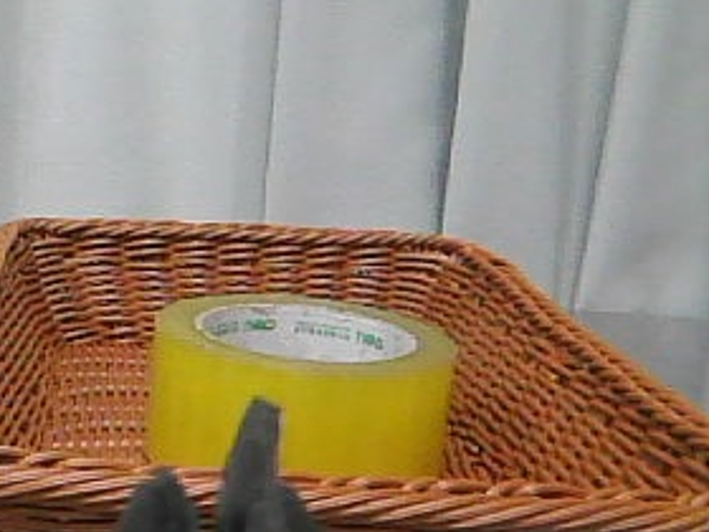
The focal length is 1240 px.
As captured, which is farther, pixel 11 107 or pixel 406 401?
pixel 11 107

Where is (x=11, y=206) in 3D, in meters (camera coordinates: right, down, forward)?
(-0.217, -0.038, 0.770)

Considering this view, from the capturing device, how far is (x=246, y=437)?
138 millimetres

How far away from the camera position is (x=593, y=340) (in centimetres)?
46.9

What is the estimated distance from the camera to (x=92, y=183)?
0.773 m

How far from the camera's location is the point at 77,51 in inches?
29.63

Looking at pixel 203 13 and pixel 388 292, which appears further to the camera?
pixel 203 13

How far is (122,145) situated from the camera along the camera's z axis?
2.524 ft

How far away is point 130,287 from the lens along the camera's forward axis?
60.5 cm

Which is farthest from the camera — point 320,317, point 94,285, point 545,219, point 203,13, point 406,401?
point 545,219

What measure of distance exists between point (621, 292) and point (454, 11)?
8.56 inches

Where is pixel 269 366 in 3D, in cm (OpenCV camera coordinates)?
(-2.7, 3.2, 40.1)

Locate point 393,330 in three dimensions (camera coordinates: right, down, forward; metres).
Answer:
(0.015, 0.025, 0.475)

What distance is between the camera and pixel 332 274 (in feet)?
2.050

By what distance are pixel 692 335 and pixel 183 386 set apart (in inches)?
18.38

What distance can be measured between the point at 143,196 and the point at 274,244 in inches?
7.43

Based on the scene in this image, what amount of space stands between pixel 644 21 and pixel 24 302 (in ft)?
1.453

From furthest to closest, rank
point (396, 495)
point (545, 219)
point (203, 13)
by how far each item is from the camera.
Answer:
point (545, 219)
point (203, 13)
point (396, 495)

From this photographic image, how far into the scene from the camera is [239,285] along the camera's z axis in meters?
0.617

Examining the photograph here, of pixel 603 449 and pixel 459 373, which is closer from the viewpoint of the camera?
pixel 603 449

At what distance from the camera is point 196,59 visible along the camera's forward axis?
29.97 inches

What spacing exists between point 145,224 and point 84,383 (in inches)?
4.08

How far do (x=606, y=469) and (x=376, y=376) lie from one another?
0.264 ft
